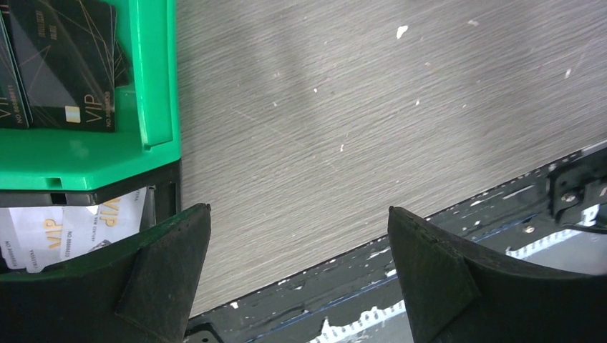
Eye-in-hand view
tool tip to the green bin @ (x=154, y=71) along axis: 8.3cm
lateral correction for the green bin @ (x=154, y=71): left
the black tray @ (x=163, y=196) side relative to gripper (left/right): left
